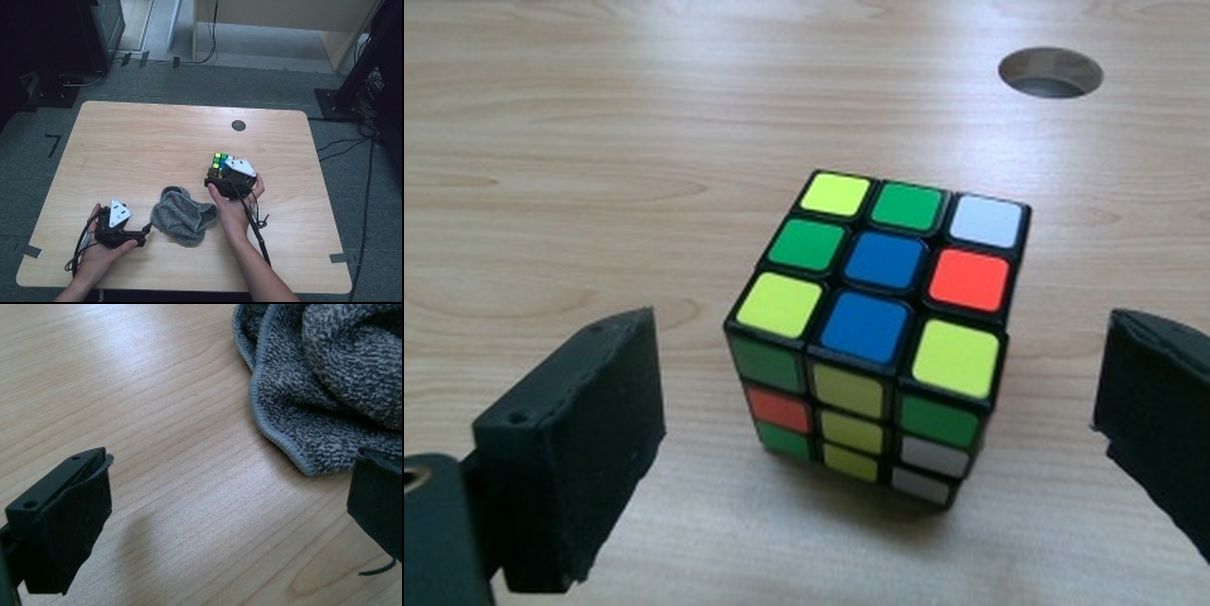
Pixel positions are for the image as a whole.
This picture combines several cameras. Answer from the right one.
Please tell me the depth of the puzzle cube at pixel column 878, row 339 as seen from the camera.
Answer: 11.1 centimetres
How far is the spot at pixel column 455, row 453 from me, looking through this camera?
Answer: 16.7 centimetres
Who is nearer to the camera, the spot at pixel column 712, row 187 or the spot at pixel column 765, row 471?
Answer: the spot at pixel column 765, row 471
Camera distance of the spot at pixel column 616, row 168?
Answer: 25.0 centimetres
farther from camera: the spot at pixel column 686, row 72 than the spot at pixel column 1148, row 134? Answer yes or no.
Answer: yes
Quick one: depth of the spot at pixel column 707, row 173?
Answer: 24.1 centimetres
